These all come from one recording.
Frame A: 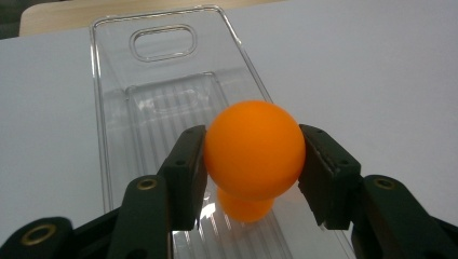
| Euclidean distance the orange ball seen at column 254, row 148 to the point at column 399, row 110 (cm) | 24.7 |
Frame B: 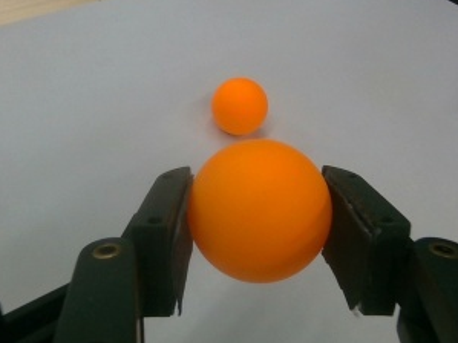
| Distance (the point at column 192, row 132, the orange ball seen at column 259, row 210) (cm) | 17.9 |
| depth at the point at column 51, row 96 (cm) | 23.7 |
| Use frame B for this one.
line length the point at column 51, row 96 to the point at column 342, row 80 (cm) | 24.4 |
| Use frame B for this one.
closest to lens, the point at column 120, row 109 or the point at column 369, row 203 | point at column 369, row 203 |
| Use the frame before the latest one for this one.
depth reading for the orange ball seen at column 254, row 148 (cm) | 7.1 |
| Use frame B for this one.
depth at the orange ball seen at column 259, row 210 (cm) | 6.8 |
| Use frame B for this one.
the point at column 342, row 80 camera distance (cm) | 30.7 |
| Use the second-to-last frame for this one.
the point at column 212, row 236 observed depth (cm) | 17.1 |
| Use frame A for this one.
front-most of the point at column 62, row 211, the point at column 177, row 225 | point at column 177, row 225 |
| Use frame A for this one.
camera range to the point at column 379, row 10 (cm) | 33.9 |
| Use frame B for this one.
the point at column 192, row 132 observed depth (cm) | 24.1 |
